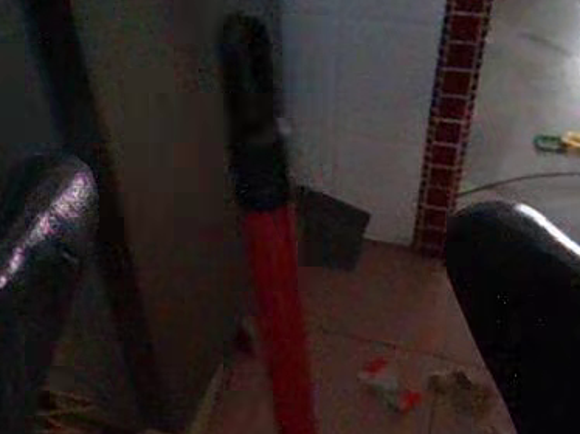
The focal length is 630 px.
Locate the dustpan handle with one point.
(273, 312)
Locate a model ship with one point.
I can't spot any model ship.
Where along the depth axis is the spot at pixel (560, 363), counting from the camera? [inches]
I'd say 3.0 inches.
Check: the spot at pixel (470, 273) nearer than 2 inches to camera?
no
